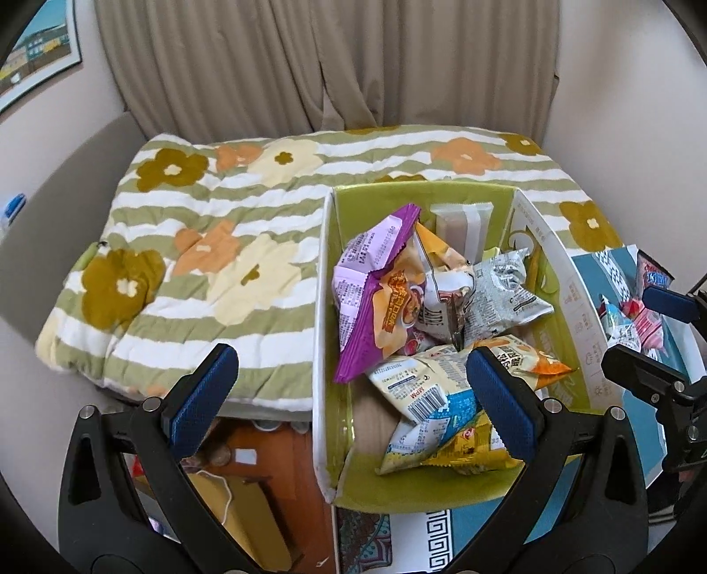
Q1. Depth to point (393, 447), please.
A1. 186 mm

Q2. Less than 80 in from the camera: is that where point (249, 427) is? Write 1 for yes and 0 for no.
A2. 1

